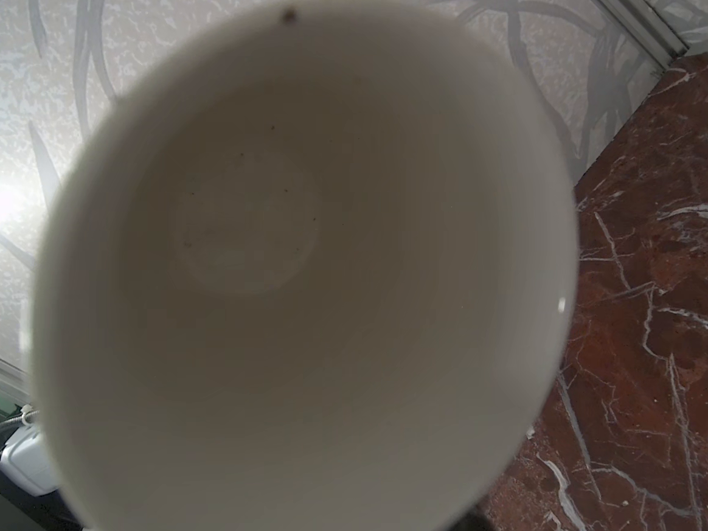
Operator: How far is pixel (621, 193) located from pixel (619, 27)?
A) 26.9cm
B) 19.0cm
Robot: A
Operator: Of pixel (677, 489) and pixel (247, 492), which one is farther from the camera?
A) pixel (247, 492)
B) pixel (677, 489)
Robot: B
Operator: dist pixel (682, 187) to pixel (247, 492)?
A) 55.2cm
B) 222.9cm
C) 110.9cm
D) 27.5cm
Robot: A
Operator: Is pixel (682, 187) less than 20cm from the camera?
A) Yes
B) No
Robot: B
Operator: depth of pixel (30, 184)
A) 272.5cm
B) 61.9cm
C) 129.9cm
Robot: B
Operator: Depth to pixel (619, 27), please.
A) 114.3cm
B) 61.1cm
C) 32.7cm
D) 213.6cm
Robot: B
